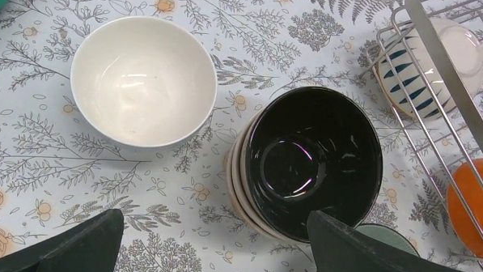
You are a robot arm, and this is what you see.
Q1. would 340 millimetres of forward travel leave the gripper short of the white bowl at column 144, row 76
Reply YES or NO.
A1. NO

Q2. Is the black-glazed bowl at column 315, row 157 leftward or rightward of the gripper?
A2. right

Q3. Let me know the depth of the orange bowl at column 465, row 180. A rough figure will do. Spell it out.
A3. three hundred twenty-nine millimetres

